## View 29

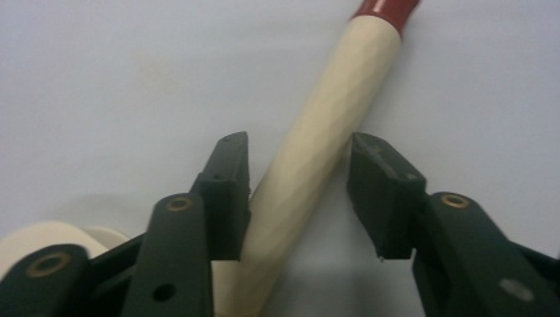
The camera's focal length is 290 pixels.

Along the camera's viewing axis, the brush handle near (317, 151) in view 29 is 92 millimeters out.
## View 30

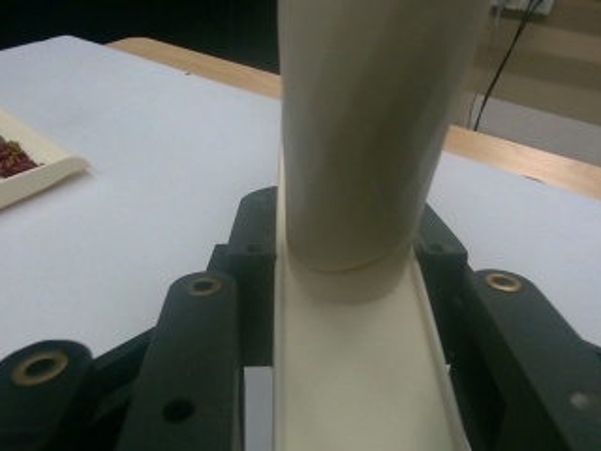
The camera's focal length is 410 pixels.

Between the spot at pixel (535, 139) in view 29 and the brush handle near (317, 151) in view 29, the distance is 85 millimeters.
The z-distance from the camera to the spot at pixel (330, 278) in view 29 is 99 millimeters.
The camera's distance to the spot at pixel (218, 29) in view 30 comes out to 1265 millimeters.
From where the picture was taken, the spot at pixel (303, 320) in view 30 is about 78 millimeters away.
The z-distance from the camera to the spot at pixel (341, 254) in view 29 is 101 millimeters.
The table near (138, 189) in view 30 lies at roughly 270 millimeters from the camera.
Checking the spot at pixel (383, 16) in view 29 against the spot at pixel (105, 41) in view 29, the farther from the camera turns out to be the spot at pixel (105, 41) in view 29.
